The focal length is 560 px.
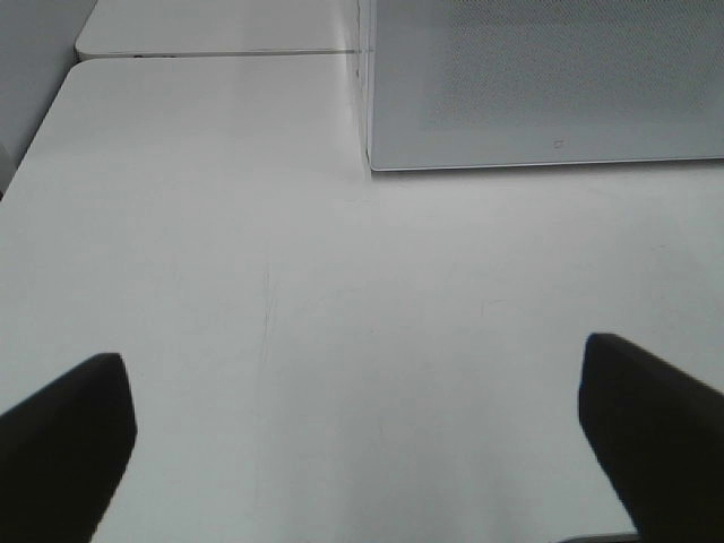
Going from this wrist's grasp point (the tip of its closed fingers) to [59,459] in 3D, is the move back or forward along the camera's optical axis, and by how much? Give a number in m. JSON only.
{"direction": "back", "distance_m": 0.027}

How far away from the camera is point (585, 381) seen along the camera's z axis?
0.12 meters

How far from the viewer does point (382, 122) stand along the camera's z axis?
0.47 metres

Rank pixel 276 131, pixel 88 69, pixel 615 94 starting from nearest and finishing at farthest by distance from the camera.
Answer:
1. pixel 615 94
2. pixel 276 131
3. pixel 88 69

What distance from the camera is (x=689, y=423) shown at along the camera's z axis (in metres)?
0.09

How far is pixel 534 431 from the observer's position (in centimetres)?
36.5

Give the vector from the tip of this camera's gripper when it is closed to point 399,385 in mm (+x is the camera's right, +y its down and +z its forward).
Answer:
(28, 64, 267)

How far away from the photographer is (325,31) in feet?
2.36

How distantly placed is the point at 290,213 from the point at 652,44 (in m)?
0.32

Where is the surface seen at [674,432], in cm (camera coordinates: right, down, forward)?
(5.1, 3.0, 9.1)

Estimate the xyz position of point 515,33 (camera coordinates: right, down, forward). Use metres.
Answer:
(0.117, -0.161, 0.425)

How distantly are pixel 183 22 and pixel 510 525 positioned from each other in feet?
2.26

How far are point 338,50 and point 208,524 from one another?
54.1cm

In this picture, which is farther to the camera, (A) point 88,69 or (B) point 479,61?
(A) point 88,69

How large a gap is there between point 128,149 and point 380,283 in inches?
11.82

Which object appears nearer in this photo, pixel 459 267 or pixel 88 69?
pixel 459 267

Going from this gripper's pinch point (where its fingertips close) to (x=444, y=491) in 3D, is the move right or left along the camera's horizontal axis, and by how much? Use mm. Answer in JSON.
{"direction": "right", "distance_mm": 51}

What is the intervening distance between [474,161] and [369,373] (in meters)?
0.23

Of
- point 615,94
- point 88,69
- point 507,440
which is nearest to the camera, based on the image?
point 507,440

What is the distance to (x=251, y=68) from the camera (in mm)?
661

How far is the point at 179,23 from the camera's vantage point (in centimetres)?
73.2

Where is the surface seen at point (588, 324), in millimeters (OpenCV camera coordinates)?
(170, 58, 418)

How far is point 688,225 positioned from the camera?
0.48m

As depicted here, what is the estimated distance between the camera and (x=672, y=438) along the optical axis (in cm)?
9.2

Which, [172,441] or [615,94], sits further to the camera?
[615,94]

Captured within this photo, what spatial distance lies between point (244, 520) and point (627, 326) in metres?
0.30

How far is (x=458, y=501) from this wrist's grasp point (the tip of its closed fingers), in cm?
25.4
